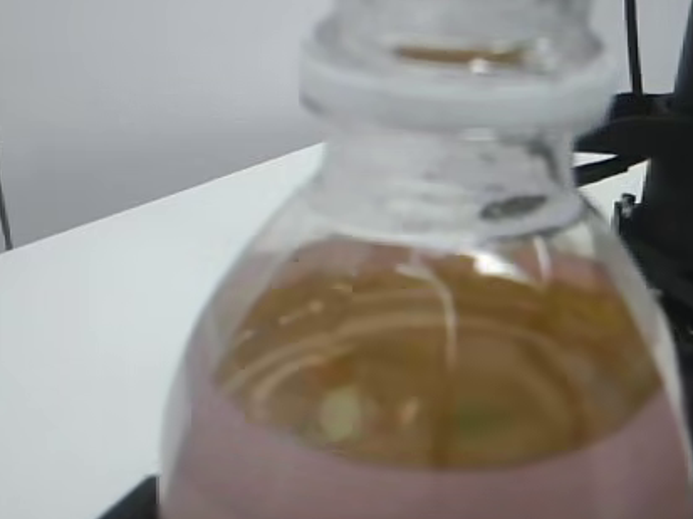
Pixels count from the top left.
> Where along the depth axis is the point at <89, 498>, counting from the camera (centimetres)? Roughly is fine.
The distance between the lens and the point at <89, 498> is 27cm.
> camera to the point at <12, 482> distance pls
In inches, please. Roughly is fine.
Looking through the camera, the point at <12, 482> is about 11in away.
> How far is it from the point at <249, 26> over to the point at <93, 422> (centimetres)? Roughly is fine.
From the point at <249, 26> to the point at <93, 422> it is 37cm.
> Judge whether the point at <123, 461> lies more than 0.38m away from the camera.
No
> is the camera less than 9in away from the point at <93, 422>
No
